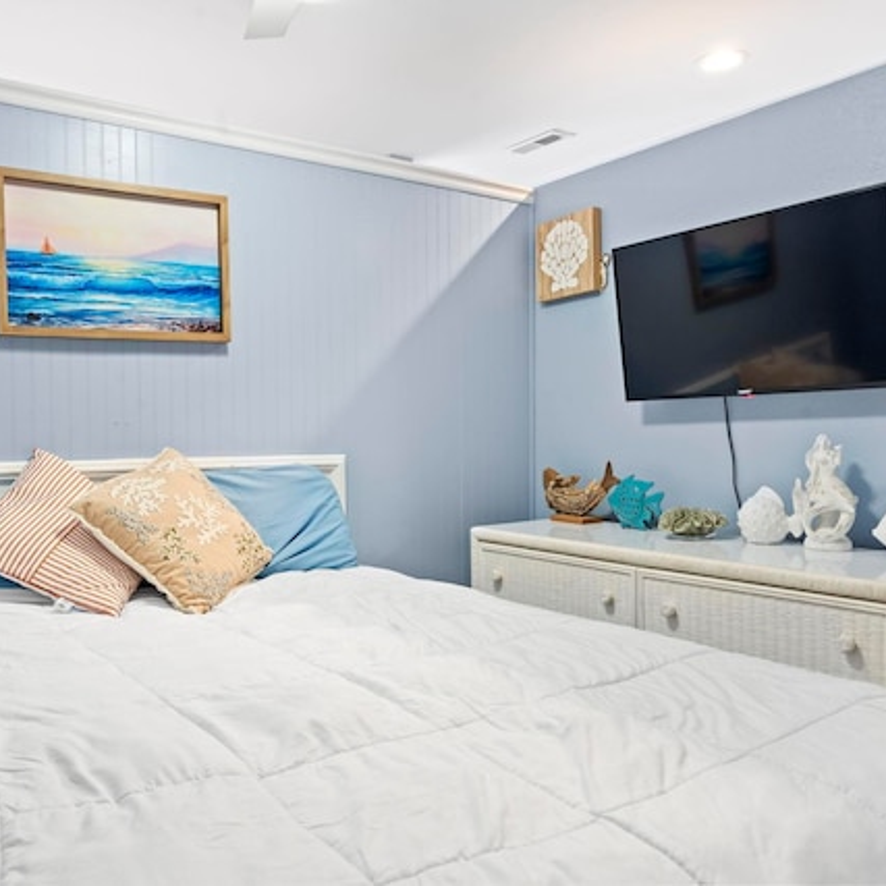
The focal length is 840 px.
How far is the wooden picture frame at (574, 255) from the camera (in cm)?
351.2
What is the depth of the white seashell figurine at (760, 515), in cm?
262.1
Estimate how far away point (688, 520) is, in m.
2.77
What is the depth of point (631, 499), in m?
3.06
